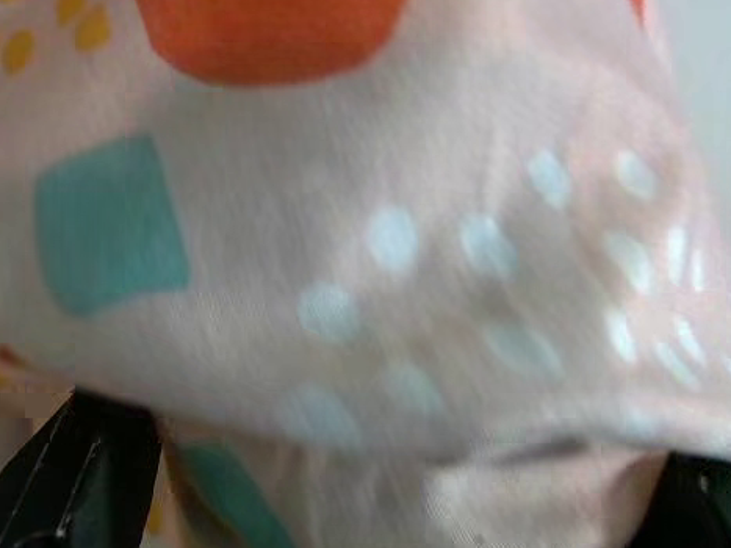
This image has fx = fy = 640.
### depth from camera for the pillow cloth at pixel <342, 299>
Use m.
0.062 m.

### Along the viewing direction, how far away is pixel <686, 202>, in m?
0.079 m.

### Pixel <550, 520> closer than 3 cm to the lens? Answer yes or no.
No.

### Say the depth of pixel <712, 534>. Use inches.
2.8 in.

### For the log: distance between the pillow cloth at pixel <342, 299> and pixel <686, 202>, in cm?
4.5 cm.

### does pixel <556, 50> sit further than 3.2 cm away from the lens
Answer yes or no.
Yes.

